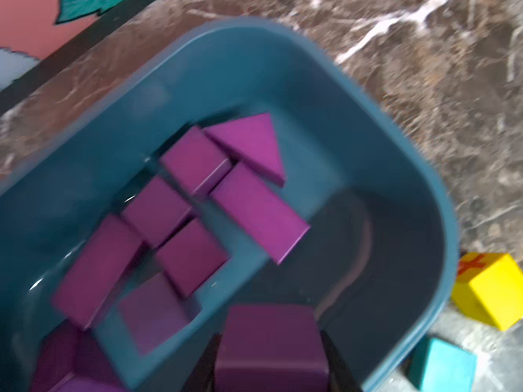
Would a robot that believes the purple wooden brick @ (x=76, y=391) is further left than the light blue block @ (x=444, y=366) in this view be mistaken?
a: no
b: yes
=> a: no
Suppose a straight sweep across the picture passes the purple wooden brick @ (x=76, y=391) and then the light blue block @ (x=444, y=366). Does it end on the left or right side?
a: left
b: right
=> b: right
